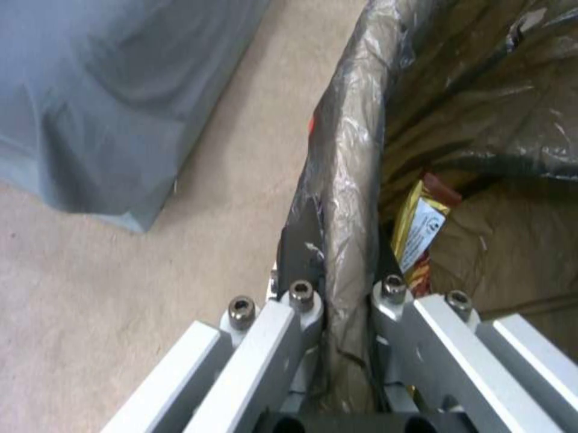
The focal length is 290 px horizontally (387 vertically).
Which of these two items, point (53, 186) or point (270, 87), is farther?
point (270, 87)

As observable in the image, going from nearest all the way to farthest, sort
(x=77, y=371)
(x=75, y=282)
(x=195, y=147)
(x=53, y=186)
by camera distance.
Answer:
(x=53, y=186), (x=77, y=371), (x=75, y=282), (x=195, y=147)

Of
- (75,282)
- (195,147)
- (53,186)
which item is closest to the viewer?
(53,186)

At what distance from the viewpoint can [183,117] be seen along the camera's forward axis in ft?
1.719

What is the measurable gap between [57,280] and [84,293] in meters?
0.070

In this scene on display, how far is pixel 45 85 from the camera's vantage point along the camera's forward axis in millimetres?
339

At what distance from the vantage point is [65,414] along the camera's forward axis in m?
0.461

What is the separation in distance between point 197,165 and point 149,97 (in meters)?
0.212

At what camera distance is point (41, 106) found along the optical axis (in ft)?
1.112

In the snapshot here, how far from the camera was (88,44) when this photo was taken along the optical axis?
363mm

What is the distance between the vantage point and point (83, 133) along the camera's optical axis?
1.221 ft

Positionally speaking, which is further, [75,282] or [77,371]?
[75,282]

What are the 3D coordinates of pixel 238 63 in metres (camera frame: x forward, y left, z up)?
(0.790, 0.139, 0.317)

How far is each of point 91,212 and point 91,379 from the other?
21.4cm

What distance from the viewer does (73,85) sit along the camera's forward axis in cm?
35.1

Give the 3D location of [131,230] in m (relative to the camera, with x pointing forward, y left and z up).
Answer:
(0.600, 0.325, -0.016)

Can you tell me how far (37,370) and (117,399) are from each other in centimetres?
16.3

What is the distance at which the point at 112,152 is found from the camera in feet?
1.321

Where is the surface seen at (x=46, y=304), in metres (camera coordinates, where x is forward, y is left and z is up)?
(0.550, 0.462, -0.120)

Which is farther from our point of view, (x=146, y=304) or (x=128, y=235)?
(x=128, y=235)

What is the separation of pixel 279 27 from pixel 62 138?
2.090 feet

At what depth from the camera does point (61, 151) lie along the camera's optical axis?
36.6cm

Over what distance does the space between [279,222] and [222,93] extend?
33.6 centimetres
